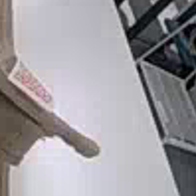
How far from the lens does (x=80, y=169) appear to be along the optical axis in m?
0.419

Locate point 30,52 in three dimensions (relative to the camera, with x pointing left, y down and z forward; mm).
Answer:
(74, -51, 477)

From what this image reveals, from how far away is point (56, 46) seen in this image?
0.520 meters

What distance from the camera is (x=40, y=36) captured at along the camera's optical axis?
510 mm

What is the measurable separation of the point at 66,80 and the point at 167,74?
208.5 cm

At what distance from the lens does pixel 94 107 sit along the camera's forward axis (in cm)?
49.6

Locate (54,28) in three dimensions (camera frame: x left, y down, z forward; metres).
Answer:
(0.055, -0.089, 0.541)

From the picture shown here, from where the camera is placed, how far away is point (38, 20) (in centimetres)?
52.8

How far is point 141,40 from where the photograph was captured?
2.779 m

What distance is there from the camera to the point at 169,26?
9.658 ft

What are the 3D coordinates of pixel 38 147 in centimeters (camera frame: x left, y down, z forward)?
(5.4, 4.4, 40.0)

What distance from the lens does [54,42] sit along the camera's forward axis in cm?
52.2

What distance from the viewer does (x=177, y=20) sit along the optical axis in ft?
9.671
